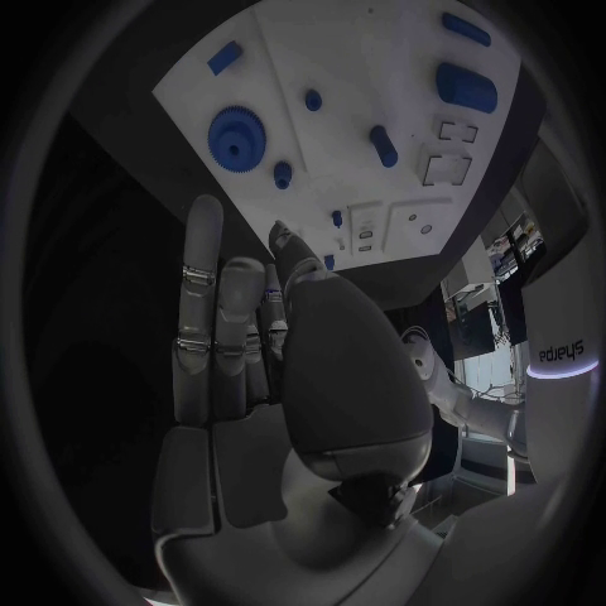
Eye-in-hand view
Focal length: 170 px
> Could you check which is nearer to the camera, pixel x=415, y=241 or the white panel @ x=327, y=176?
The white panel @ x=327, y=176.
> How far is the white panel @ x=327, y=176 from pixel x=296, y=152, in inches?
1.9in.
> Tell me the distance from the camera to pixel x=254, y=131. Use inches.
5.1in.
> How far does pixel x=379, y=173 lie from the point of view of this shot, in inches?
7.1in.
> Please compute the straight-line distance between pixel x=369, y=167 and pixel x=250, y=213. Use inches.
6.8in.
